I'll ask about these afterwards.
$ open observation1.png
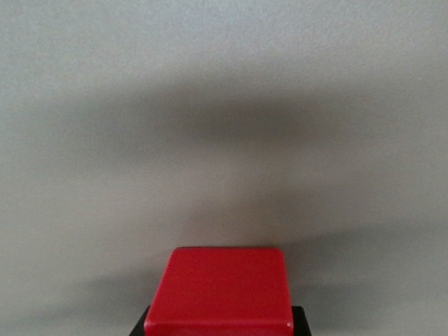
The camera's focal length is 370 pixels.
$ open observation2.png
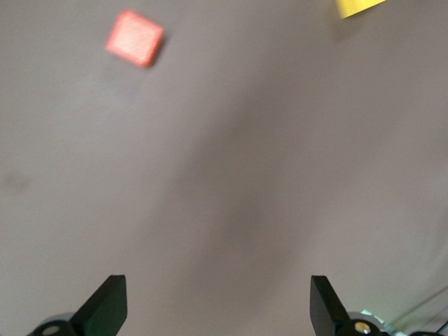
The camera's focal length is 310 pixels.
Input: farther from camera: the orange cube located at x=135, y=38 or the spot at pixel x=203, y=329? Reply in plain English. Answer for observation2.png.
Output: Measured from the camera, the farther of the orange cube located at x=135, y=38 and the spot at pixel x=203, y=329 is the spot at pixel x=203, y=329.
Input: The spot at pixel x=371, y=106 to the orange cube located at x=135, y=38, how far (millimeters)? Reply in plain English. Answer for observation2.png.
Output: The distance separating the spot at pixel x=371, y=106 and the orange cube located at x=135, y=38 is roughly 390 millimetres.
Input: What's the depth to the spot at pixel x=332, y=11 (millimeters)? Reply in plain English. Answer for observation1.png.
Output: Seen from the camera, the spot at pixel x=332, y=11 lies at a depth of 133 millimetres.
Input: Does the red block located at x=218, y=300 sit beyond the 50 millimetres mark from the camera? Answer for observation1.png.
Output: Yes
